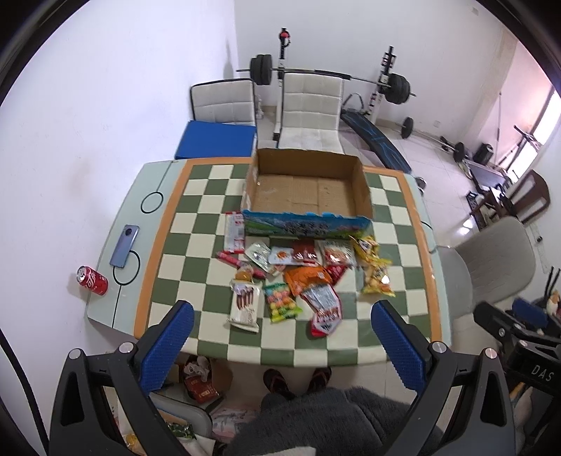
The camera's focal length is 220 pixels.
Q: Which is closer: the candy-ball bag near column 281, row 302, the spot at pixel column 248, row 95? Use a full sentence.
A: In the comparison between the candy-ball bag near column 281, row 302 and the spot at pixel column 248, row 95, the closer to the camera is the candy-ball bag near column 281, row 302.
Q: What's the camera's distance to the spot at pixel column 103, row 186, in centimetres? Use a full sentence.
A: From where the picture was taken, the spot at pixel column 103, row 186 is about 53.9 centimetres away.
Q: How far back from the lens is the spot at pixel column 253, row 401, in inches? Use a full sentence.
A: The spot at pixel column 253, row 401 appears at a camera distance of 35.7 inches.
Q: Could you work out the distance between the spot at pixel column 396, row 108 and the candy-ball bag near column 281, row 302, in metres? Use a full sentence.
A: The real-world distance between the spot at pixel column 396, row 108 and the candy-ball bag near column 281, row 302 is approximately 2.618 metres.
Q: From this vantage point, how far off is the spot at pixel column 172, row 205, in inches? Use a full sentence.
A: The z-distance from the camera to the spot at pixel column 172, row 205 is 25.4 inches.
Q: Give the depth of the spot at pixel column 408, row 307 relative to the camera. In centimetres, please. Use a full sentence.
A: The estimated depth of the spot at pixel column 408, row 307 from the camera is 49.2 centimetres.
